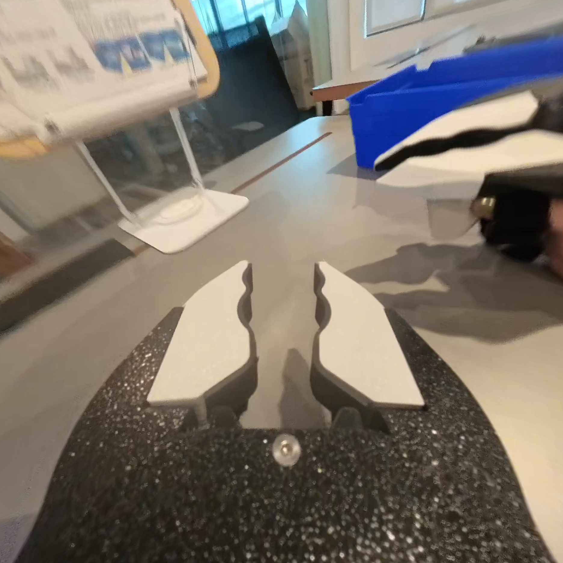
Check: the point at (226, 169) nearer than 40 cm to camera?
nope

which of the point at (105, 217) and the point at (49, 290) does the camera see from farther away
the point at (105, 217)

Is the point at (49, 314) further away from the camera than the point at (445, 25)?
nope

